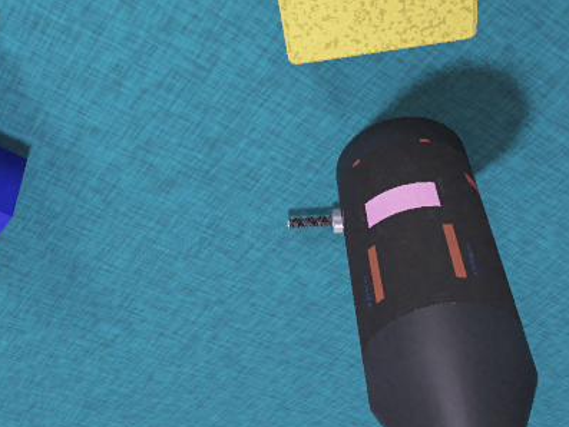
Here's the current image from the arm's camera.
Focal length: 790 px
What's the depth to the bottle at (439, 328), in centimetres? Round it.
It's 26 cm away.

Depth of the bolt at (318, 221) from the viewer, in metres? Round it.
Approximately 0.37 m.

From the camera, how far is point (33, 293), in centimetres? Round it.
The depth is 41 cm.

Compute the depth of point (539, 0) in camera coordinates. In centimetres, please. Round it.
It's roughly 30 cm from the lens.

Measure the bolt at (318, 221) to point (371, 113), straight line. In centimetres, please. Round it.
approx 6 cm

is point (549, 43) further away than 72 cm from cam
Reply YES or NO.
NO

